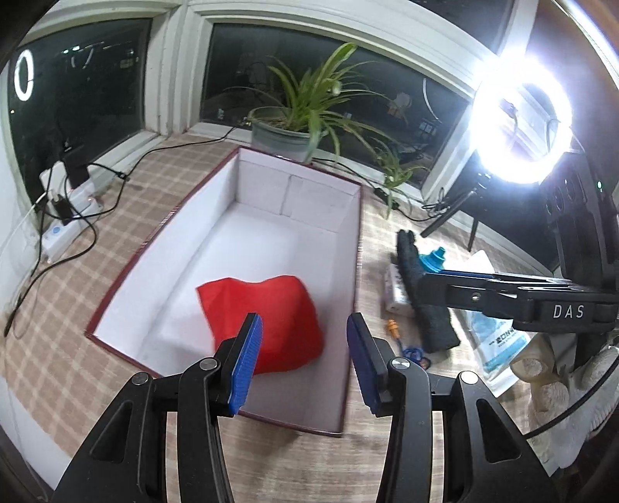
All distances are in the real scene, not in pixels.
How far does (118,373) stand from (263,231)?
0.266 metres

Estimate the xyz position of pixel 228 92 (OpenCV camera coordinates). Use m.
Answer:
(-0.183, -0.395, 0.452)

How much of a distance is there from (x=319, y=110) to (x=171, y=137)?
1.205 ft

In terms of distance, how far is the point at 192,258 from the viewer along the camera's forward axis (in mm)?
273

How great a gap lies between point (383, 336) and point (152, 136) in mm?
632

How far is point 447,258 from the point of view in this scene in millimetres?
428

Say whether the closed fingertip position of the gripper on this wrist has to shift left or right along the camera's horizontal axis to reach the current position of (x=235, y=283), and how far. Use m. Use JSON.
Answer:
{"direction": "left", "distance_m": 0.066}

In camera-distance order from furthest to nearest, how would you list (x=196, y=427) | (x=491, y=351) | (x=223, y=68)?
(x=223, y=68), (x=491, y=351), (x=196, y=427)

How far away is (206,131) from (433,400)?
0.636 m

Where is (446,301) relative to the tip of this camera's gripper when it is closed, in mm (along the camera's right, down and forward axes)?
(100, -3, 15)

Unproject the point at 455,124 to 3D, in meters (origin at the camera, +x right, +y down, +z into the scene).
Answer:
(0.351, -0.309, 0.408)

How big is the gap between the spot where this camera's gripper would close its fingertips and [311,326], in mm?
107

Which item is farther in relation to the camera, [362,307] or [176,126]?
[176,126]

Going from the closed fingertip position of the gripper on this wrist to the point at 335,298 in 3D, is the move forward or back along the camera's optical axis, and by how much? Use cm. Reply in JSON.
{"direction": "forward", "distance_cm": 13.4}

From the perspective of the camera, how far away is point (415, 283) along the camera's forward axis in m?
0.293

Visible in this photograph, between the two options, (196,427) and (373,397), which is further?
(373,397)

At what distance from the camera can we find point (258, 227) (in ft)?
1.121

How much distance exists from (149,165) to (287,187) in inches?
12.04

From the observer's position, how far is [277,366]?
21.0 centimetres

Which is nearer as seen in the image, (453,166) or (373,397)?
(373,397)

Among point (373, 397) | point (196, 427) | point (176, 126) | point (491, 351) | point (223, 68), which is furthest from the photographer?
point (176, 126)

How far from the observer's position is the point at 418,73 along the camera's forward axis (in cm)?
34.7

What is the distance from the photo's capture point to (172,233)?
0.203m

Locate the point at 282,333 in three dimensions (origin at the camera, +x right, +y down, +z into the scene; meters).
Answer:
(-0.021, 0.070, 0.212)

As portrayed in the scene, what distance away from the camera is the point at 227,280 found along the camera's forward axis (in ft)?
0.714

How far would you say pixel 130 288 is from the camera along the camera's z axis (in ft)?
0.498

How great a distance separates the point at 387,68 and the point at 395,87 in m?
0.046
